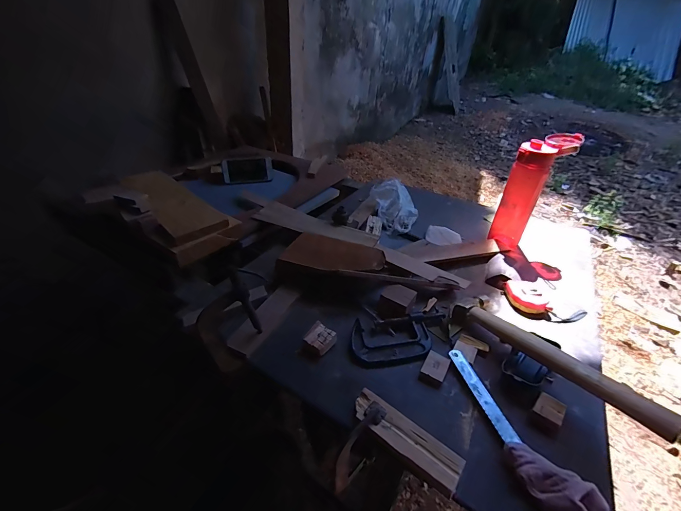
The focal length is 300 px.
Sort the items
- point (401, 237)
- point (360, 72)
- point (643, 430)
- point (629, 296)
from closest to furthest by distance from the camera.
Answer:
1. point (401, 237)
2. point (643, 430)
3. point (629, 296)
4. point (360, 72)

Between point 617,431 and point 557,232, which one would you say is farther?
point 617,431

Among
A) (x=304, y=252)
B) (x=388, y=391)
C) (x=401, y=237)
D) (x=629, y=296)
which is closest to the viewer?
(x=388, y=391)

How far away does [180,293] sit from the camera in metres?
0.603

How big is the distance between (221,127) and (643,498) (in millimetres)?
1966

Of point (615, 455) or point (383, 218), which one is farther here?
point (615, 455)

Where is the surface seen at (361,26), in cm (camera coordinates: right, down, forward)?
(14.3, -156.2, 207.3)

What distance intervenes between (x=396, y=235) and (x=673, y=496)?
49.61 inches

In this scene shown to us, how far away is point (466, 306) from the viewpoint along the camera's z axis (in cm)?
52.6

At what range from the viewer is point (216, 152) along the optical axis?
1.259 metres

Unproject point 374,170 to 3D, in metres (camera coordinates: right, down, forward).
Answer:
(0.257, -0.644, 2.313)

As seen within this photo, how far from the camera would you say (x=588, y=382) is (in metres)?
0.386

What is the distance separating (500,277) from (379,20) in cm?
242.2

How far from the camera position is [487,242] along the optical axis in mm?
708

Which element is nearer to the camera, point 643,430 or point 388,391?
point 388,391

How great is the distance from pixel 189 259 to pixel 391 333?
1.333 ft

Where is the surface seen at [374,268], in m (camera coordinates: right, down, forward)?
(0.064, 0.024, 0.572)

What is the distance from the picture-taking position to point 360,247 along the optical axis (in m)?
0.619

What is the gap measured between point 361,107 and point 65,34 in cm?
220.2

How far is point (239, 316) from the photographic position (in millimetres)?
508

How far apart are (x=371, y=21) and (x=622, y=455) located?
2.724m

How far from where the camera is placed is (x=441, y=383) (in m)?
0.435

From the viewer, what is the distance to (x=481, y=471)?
1.161 feet
